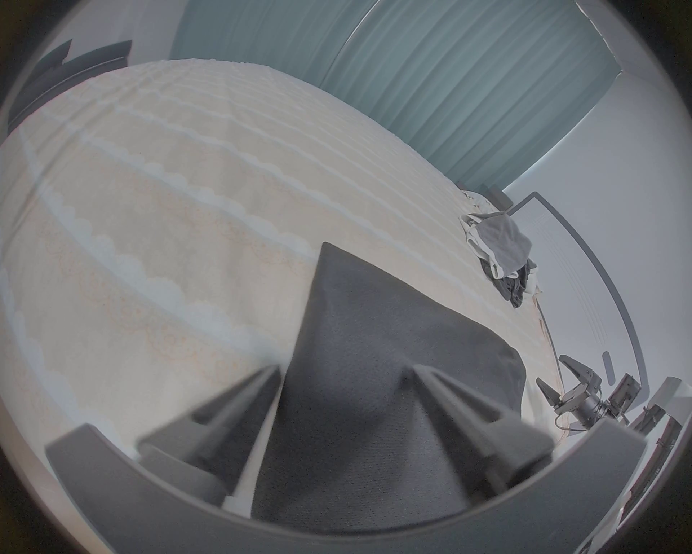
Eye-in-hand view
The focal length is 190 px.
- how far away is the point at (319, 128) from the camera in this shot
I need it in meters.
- 0.312 meters
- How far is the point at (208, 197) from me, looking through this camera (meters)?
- 0.117 meters
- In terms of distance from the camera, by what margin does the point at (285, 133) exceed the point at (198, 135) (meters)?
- 0.089 meters
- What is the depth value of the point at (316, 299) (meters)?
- 0.122 meters
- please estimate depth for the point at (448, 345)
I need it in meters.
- 0.154 meters
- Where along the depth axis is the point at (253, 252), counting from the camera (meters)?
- 0.117 meters
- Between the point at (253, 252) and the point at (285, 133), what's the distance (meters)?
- 0.229 meters
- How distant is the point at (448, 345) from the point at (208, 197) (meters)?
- 0.239 meters
